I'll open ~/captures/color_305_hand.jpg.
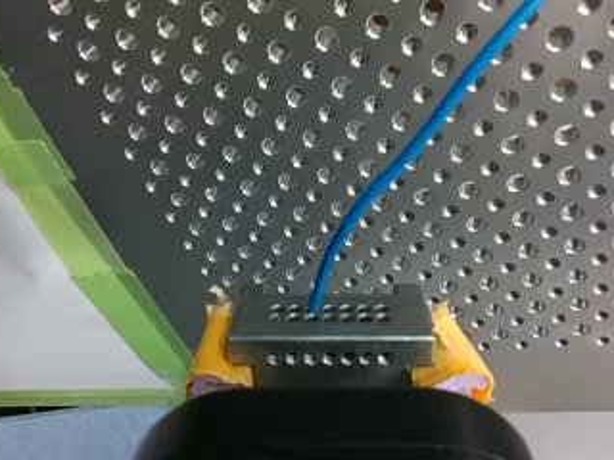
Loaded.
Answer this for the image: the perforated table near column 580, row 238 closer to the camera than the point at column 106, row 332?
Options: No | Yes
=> Yes
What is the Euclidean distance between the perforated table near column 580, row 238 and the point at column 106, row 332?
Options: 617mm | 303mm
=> 303mm
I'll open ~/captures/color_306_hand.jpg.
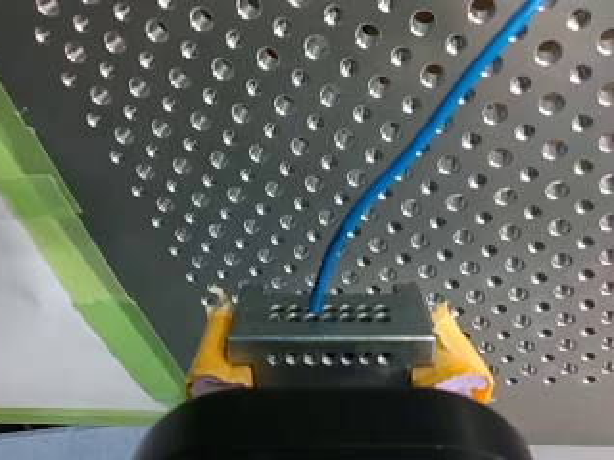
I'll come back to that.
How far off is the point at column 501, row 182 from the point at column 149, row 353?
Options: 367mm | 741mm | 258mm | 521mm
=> 258mm
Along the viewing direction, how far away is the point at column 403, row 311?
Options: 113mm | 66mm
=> 113mm
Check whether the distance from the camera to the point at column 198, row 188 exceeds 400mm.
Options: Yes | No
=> No
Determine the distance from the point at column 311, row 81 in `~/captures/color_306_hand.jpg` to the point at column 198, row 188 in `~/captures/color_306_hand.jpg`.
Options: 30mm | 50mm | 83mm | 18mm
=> 83mm
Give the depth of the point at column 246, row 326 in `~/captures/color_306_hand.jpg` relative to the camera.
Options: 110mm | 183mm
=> 110mm
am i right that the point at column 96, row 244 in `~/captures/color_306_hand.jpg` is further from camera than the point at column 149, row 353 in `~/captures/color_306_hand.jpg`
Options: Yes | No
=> No
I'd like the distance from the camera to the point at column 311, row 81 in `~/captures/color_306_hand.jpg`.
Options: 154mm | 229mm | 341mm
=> 229mm
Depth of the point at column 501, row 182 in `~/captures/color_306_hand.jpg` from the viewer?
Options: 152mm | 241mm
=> 241mm
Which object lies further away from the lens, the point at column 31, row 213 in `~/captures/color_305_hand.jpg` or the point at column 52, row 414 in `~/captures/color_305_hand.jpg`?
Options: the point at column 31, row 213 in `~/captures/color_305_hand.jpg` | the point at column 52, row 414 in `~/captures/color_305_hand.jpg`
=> the point at column 52, row 414 in `~/captures/color_305_hand.jpg`
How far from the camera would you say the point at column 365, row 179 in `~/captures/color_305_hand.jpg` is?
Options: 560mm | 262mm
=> 262mm
